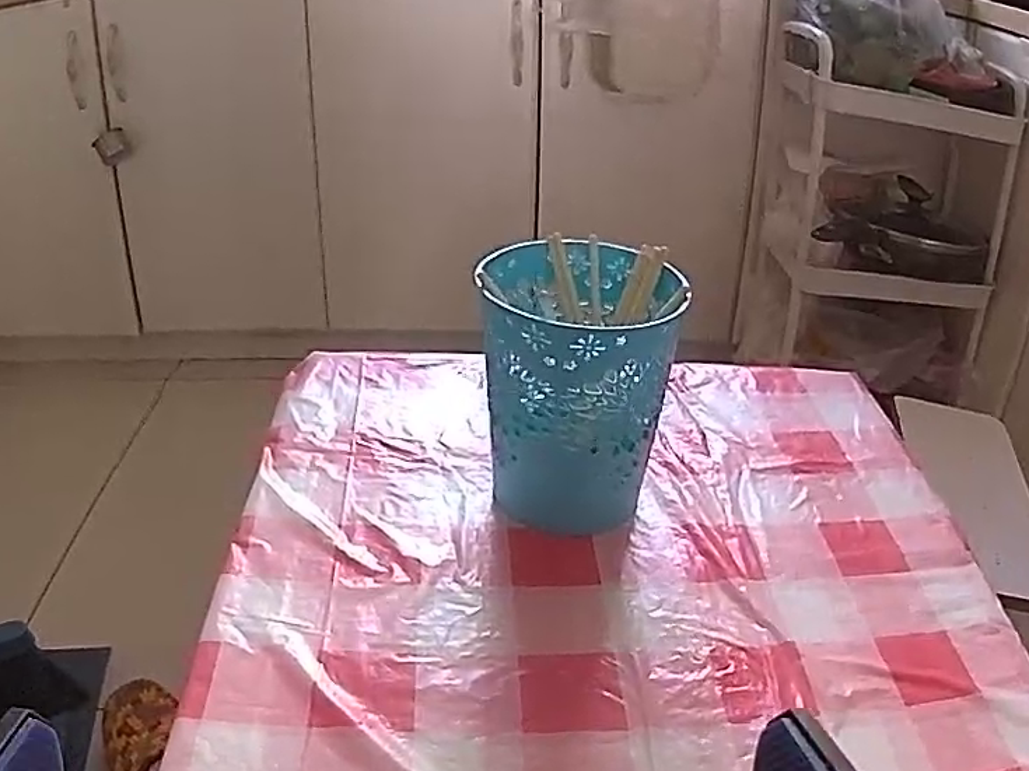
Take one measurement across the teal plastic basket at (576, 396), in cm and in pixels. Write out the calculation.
Real size ≈ 10.6 cm
Opposite edges: (487, 376), (660, 408)
Apparent size = √((660 - 487)² + (408 - 376)²) = 176 px
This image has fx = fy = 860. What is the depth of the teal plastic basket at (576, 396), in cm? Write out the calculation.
Depth = focal length × real size / apparent size = 860 × 10.6 / 176 = 51.8 cm
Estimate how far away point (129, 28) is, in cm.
126.2
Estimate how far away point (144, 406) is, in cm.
153.5
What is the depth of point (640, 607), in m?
0.498
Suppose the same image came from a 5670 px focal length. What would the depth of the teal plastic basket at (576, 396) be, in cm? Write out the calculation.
Depth = focal length × real size / apparent size = 5670 × 10.6 / 176 = 341.5 cm
